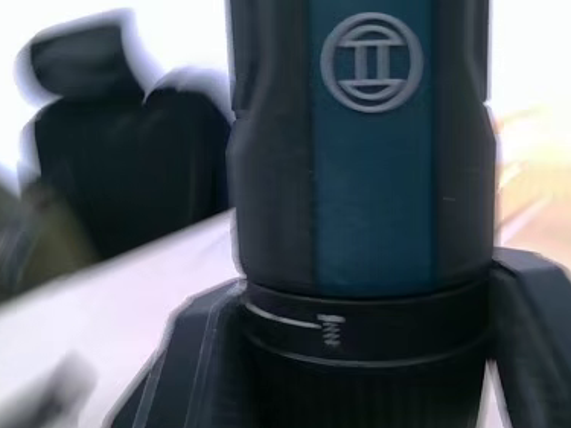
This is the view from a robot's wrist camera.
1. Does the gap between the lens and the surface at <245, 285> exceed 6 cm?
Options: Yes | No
Yes
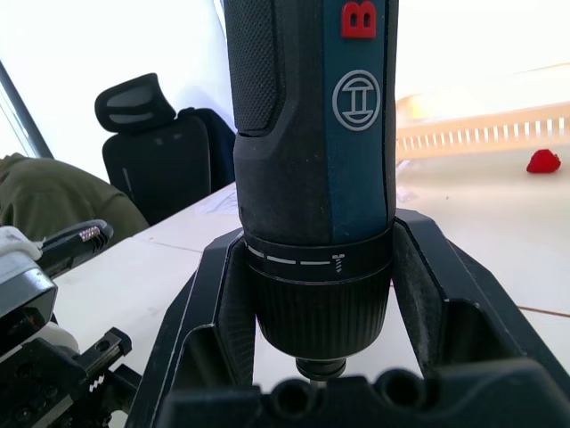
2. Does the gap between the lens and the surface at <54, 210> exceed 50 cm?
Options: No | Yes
Yes
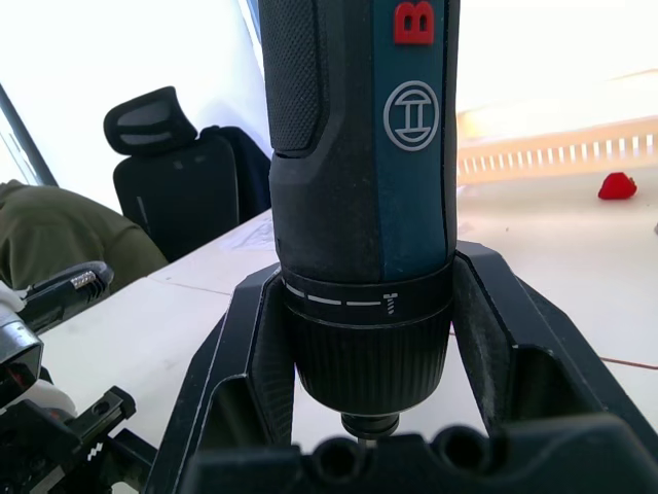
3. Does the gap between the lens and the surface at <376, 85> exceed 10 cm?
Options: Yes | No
No
